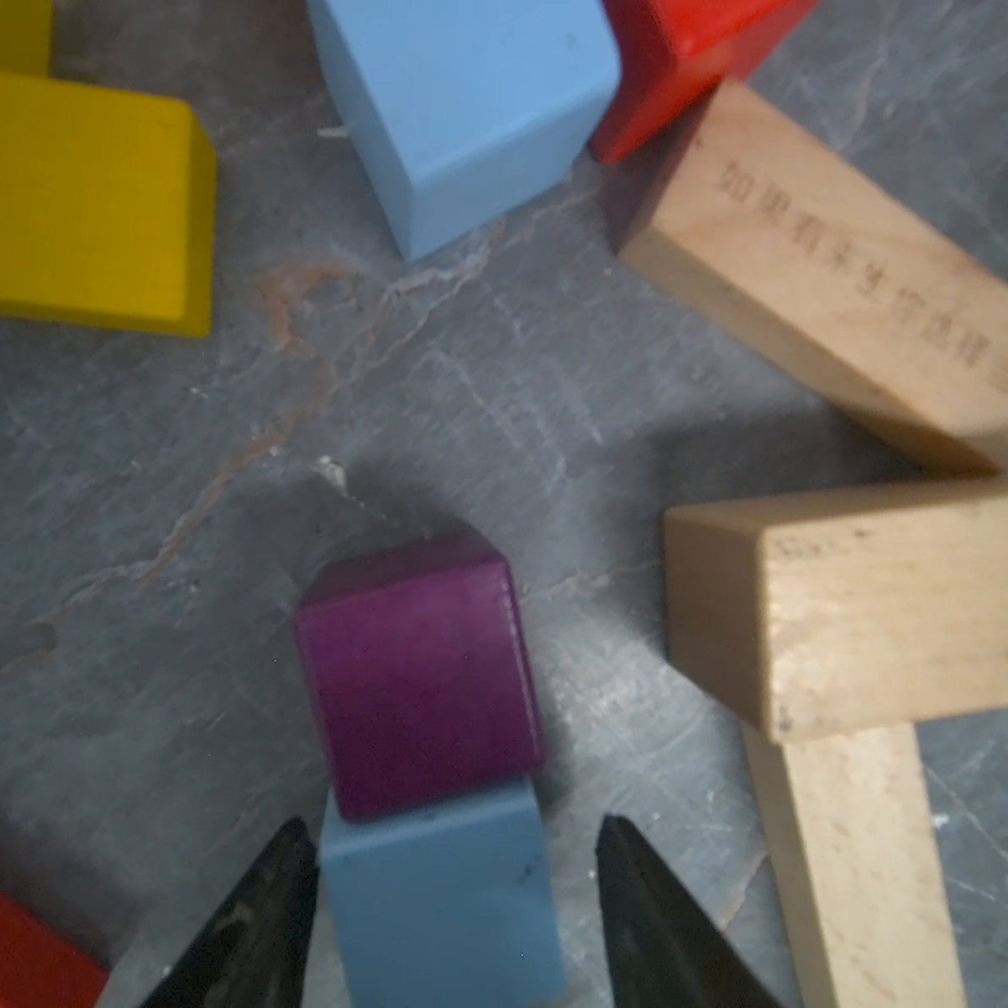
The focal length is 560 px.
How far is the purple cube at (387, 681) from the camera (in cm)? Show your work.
Actual size ≈ 2.8 cm
Edges: (314, 700), (524, 648)
Apparent size = √((524 − 314)² + (700 − 648)²) = 216 px
Depth = focal length × actual size / apparent size = 560 × 2.8 / 216 = 7.3 cm
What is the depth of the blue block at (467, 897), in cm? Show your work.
Actual size ≈ 3.0 cm
Edges: (330, 909), (549, 891)
Apparent size = √((549 − 330)² + (909 − 891)²) = 220 px
Depth = focal length × actual size / apparent size = 560 × 3.0 / 220 = 7.6 cm
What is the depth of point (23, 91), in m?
0.076
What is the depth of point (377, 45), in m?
0.065
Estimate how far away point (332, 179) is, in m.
0.094
